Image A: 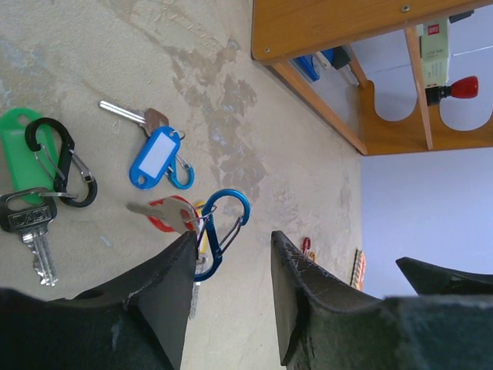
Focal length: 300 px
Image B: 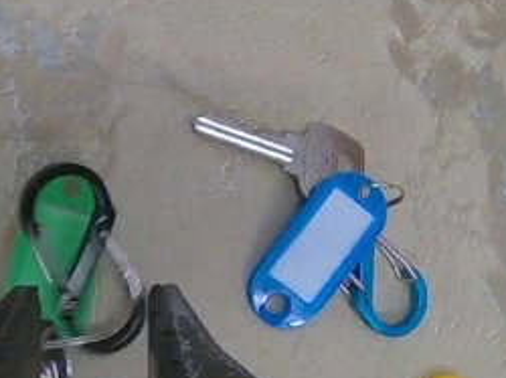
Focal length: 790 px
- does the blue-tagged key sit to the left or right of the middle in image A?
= left
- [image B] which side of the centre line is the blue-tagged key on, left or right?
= right
